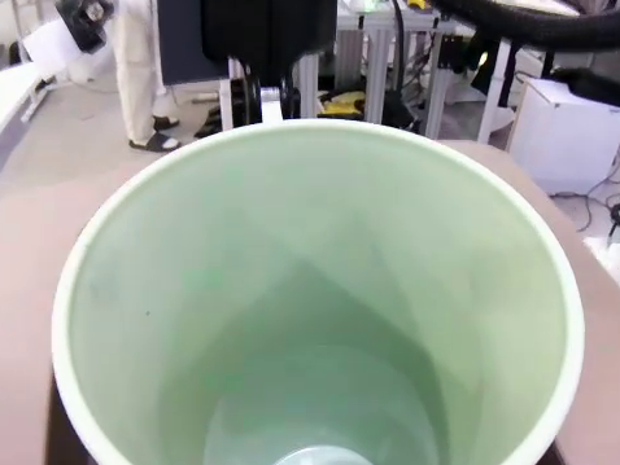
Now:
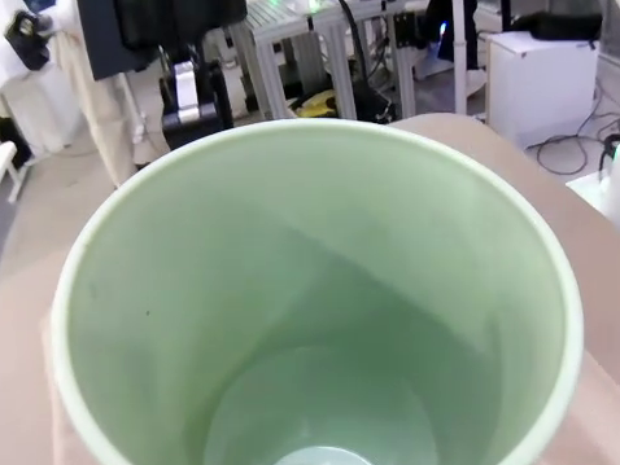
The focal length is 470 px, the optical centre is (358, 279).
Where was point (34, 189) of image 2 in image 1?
[49, 113]
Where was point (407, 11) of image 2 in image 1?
[457, 34]
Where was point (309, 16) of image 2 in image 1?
[361, 14]
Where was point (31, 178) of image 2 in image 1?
[49, 101]
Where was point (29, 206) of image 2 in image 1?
[40, 129]
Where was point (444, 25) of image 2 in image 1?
[484, 56]
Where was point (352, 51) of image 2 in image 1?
[392, 59]
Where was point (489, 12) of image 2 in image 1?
[532, 55]
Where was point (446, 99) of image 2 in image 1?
[469, 129]
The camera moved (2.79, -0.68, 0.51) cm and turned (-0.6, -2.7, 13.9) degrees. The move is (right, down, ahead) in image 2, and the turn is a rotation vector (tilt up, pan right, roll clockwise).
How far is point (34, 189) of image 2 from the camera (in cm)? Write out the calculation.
In image 1: (49, 113)
Lens distortion: too large to triangulate
Depth ≈ 251.5 cm
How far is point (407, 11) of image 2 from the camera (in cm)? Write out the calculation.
In image 1: (457, 34)
Lens distortion: too large to triangulate
Depth ≈ 162.9 cm
